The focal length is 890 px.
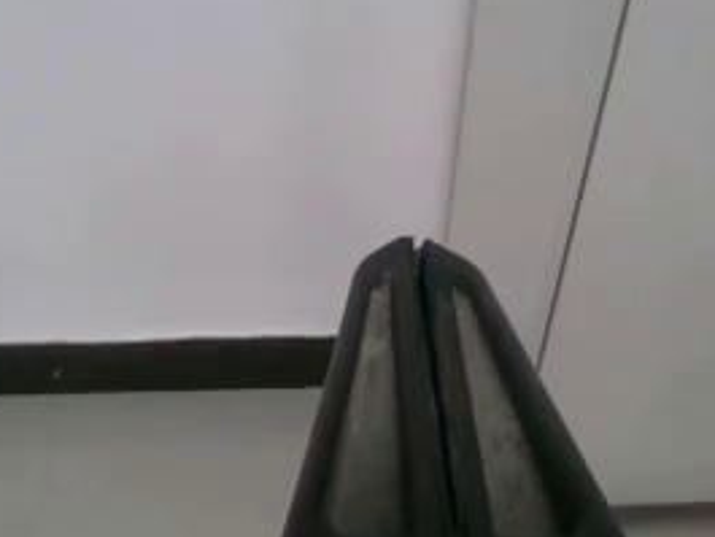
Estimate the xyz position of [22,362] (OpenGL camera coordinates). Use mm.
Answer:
(-286, -80, -737)

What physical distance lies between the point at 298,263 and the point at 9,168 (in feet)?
0.76

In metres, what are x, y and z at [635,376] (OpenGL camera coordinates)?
(0.163, -0.063, -0.514)

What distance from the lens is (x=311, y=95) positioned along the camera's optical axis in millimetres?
626

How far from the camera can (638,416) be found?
0.54 meters

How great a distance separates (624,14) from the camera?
363 millimetres

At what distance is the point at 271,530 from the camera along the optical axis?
0.69 m

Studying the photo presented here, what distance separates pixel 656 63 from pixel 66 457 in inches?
22.50

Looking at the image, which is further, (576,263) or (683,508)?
(683,508)

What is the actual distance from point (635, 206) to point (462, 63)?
0.23 m

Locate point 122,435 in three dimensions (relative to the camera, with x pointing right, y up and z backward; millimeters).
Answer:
(-204, -144, -748)

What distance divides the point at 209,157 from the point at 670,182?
0.35m

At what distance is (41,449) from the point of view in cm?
73.6

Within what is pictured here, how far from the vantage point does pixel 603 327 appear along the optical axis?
0.48m

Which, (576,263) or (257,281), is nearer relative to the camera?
(576,263)

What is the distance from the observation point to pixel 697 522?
2.328 feet

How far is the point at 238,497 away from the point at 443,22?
1.331 ft

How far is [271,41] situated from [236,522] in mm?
375

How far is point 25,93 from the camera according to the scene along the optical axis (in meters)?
0.61

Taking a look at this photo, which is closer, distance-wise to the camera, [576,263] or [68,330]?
[576,263]

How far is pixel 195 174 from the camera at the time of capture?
65.7 cm
